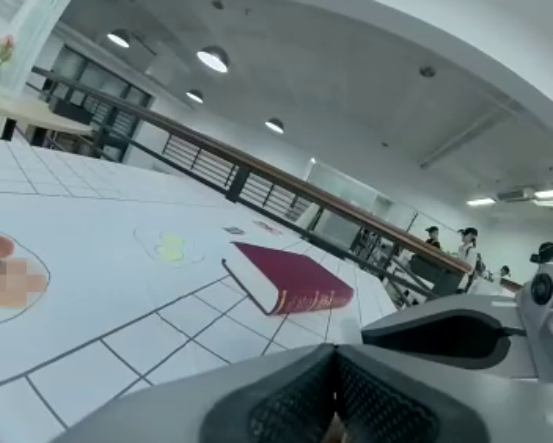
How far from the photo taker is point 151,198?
586mm

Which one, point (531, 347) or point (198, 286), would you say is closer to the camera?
point (531, 347)

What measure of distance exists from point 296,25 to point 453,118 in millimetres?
2800

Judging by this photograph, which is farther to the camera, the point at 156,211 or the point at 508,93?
the point at 508,93

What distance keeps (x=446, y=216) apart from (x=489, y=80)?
13.444 feet

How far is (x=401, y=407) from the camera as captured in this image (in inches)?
2.17

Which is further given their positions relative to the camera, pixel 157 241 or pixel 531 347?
pixel 157 241

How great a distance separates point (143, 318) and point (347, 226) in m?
5.809

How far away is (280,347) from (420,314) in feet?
0.597

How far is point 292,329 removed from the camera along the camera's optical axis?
311 millimetres

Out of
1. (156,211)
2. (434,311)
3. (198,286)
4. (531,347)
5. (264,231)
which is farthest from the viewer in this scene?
(264,231)

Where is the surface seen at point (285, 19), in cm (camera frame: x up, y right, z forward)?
(300.2, -1.1, 297.0)

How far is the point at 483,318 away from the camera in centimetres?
9.9

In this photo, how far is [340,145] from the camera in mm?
4943

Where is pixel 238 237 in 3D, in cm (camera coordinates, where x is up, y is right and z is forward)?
(-4.2, -9.9, 61.7)

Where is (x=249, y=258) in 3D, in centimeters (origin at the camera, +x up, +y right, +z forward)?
(-5.7, -4.4, 37.3)

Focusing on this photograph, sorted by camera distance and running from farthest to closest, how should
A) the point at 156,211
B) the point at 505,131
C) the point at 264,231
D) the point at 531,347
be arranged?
the point at 505,131 → the point at 264,231 → the point at 156,211 → the point at 531,347

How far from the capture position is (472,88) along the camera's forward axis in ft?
7.068

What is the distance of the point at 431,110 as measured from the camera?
10.036ft

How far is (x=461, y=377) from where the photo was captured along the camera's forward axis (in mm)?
52

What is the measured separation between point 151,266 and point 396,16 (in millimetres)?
1631

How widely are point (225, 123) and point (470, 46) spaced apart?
5770 mm

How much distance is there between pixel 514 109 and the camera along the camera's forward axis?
6.260 feet
